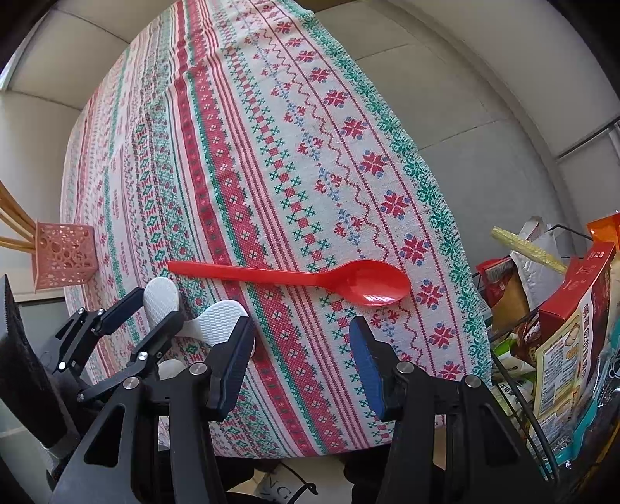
**Question:** Which has the larger depth value, point (x=158, y=155) or point (x=330, y=233)?
**Answer:** Point (x=158, y=155)

**Question:** Quick one: depth of the red spoon at pixel (x=302, y=277)?
**Answer:** 145 mm

**Question:** Tell me whether point (x=440, y=277) is closer to the camera than point (x=313, y=414). (Y/N)
**Answer:** Y

**Question:** Taking depth into account, what's the distance between point (x=131, y=346) and the red spoon at pixel (x=302, y=277)?
**Answer:** 239 mm

**Question:** Point (x=443, y=234) and point (x=131, y=346): which one is nearer to the camera?
**Answer:** Point (x=443, y=234)

**Question:** Determine whether point (x=452, y=127) is located at a distance greater than 830 mm from the camera. (Y/N)
**Answer:** N

**Question:** If I drew a straight line from point (x=452, y=127) to point (x=158, y=155), how long would it be?
**Answer:** 532 mm

